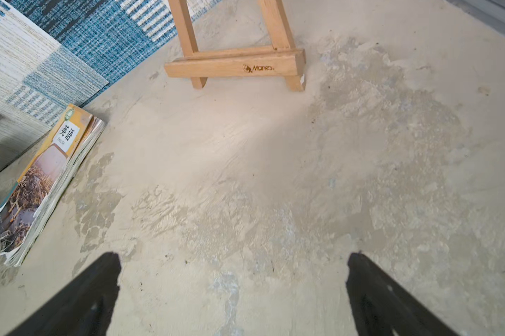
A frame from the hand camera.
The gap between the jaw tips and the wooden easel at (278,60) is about 19.0 cm.
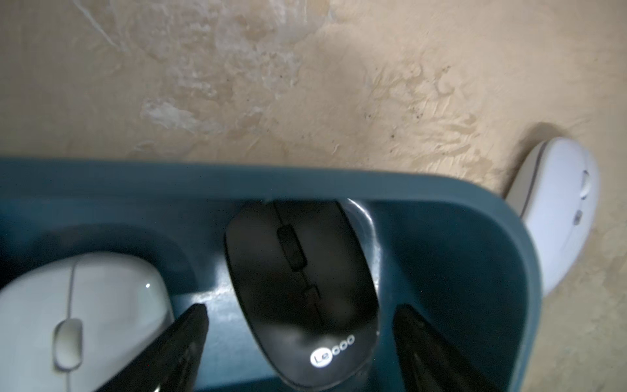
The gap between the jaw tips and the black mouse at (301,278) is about 1.9 cm.
